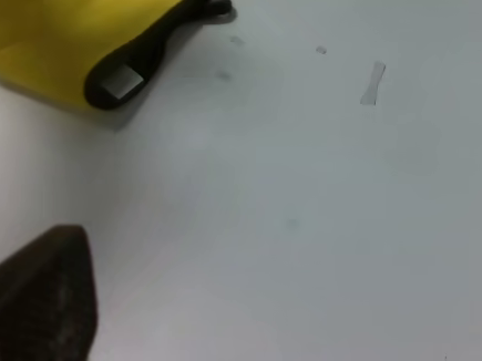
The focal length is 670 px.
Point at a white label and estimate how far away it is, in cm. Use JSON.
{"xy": [119, 83], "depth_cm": 47.0}
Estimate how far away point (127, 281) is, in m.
0.38
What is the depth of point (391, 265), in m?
0.38
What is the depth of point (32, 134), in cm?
45.5
